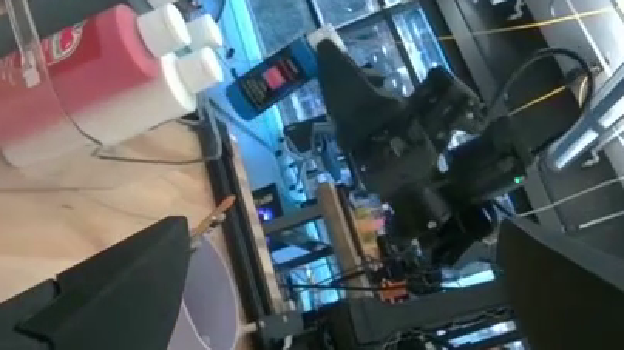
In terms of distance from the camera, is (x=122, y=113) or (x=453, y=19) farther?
(x=453, y=19)

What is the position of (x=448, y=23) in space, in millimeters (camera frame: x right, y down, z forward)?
(1361, -1513, 4919)

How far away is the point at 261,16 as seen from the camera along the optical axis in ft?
16.651

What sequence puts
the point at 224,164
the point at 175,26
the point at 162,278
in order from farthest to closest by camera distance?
1. the point at 224,164
2. the point at 175,26
3. the point at 162,278

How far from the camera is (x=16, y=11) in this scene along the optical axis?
0.269 m

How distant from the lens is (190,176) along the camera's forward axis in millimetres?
683

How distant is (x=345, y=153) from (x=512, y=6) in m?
5.141

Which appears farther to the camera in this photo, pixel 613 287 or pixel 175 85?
pixel 175 85

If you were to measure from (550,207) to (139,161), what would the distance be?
463.0 centimetres

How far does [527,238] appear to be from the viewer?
0.097 meters

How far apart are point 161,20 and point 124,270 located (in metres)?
0.243

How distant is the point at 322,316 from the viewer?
704 millimetres

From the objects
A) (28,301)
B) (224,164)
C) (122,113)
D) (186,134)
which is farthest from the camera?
(224,164)

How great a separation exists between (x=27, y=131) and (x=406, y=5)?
16.612 ft

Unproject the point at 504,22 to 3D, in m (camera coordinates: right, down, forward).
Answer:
(1.896, -1.512, 4.859)

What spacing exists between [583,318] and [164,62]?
0.295m

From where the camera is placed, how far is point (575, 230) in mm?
4504

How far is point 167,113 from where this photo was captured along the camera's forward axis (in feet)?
1.085

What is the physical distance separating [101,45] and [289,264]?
2.855 metres

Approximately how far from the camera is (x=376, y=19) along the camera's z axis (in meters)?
4.976

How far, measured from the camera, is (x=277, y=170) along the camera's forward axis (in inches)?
180.30

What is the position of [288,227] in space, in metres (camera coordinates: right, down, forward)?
(-0.099, 0.211, 2.058)

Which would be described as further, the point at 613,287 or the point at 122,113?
the point at 122,113
